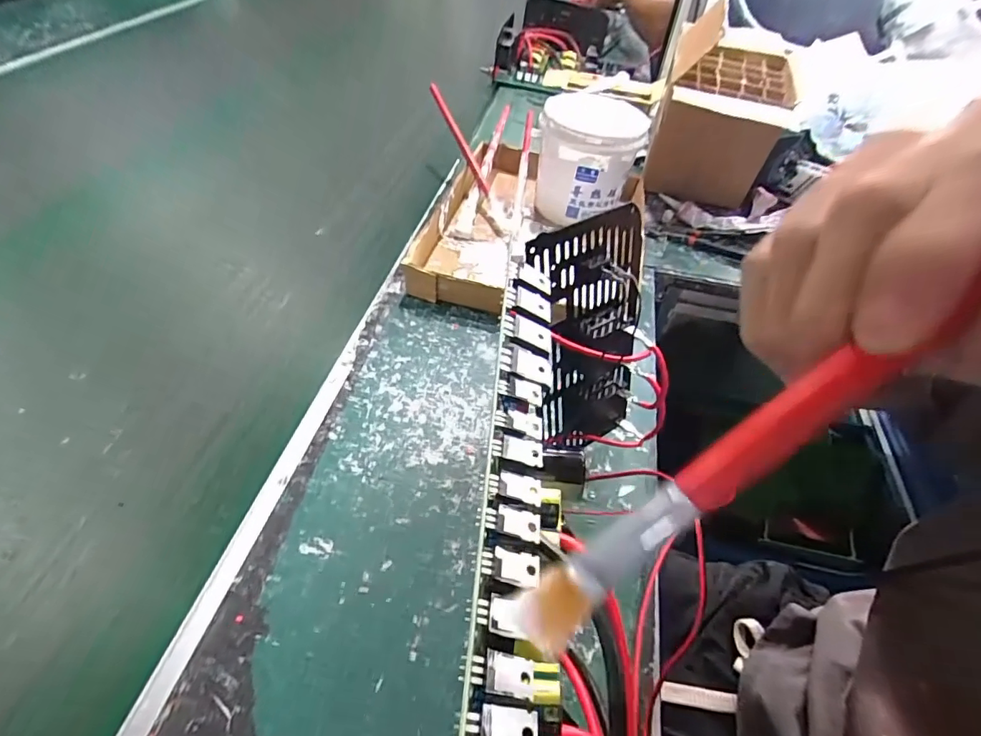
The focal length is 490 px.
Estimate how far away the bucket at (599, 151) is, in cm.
59.8
